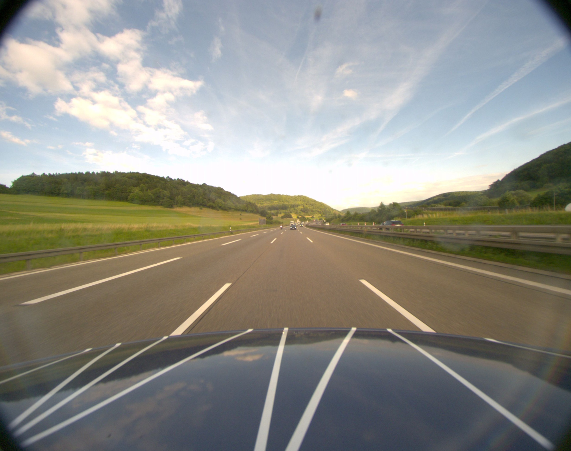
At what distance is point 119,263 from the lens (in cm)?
967

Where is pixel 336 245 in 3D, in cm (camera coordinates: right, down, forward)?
(354, 129, 1430)

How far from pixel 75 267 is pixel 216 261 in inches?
242

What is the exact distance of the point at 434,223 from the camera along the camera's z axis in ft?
127

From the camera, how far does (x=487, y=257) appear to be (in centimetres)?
714

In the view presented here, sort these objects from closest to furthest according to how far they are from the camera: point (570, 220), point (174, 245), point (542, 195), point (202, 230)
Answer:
point (174, 245)
point (570, 220)
point (202, 230)
point (542, 195)

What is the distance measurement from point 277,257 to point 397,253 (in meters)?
6.14

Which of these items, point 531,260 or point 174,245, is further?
point 174,245

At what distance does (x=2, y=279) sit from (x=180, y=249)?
26.7 ft

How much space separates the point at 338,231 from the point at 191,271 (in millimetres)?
25188

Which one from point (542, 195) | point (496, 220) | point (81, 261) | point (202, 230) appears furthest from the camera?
point (542, 195)

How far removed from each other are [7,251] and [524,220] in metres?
46.1

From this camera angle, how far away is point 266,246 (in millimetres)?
15071

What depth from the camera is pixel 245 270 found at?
7.43m

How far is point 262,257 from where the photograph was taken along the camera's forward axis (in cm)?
1039

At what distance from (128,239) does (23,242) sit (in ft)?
22.5

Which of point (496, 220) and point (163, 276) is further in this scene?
point (496, 220)

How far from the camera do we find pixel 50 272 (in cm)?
813

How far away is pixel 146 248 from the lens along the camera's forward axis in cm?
1592

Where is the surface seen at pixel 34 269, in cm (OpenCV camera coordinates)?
(-1081, 181, 860)

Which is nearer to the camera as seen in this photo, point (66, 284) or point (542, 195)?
point (66, 284)

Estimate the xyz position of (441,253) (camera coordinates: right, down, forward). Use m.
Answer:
(7.03, 1.15, 9.09)

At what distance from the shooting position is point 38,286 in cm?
606
